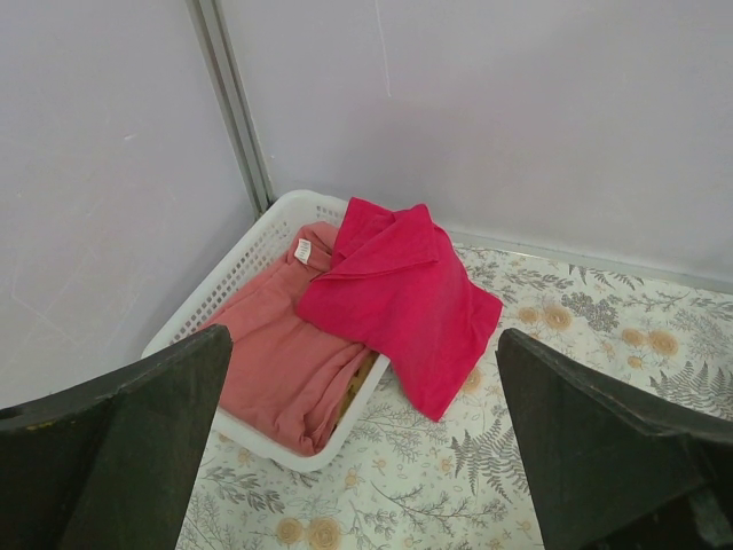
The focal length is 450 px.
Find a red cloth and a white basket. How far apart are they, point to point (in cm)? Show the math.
Red cloth: pixel (395, 292), depth ≈ 55.6 cm
White basket: pixel (296, 209), depth ≈ 67.8 cm
Offset in the image plane ≈ 19.0 cm
Depth offset = 67.8 - 55.6 = 12.2 cm
Straight-line distance = √(offset in the image plane² + depth offset²) = √(19.0² + 12.2²) = 22.6 cm
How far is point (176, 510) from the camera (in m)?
0.111
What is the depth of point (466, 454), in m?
0.549
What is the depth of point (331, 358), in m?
0.566
